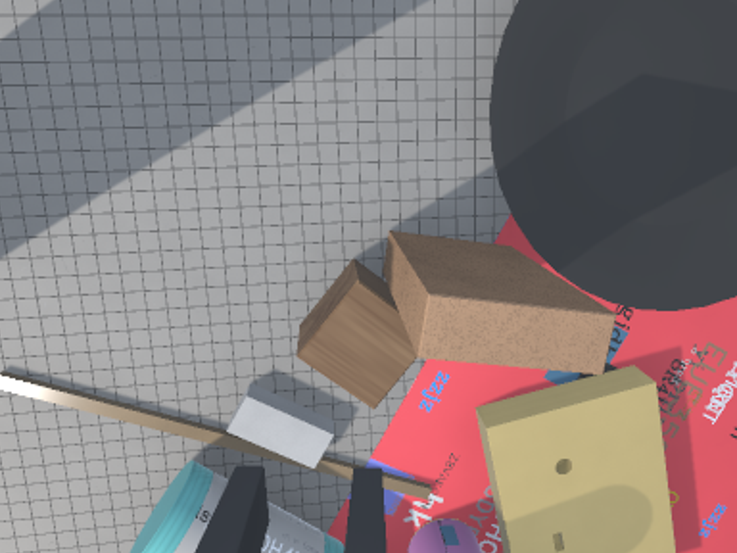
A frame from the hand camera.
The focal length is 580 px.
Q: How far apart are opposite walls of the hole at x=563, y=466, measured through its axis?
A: around 0.012 m
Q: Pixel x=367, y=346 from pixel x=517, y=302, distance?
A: around 0.119 m
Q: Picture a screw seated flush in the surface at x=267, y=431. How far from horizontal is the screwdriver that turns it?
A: around 90 degrees
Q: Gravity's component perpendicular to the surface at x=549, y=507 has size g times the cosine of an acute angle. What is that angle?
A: around 0 degrees
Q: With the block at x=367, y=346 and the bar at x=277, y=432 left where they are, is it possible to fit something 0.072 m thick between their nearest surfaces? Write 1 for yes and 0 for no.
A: 0
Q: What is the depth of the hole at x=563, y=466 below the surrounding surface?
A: around 0.012 m
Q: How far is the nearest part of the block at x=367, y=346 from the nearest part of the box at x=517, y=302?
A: around 0.004 m
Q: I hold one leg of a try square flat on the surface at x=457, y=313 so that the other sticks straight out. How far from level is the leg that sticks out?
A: around 90 degrees
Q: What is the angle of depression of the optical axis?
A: around 75 degrees
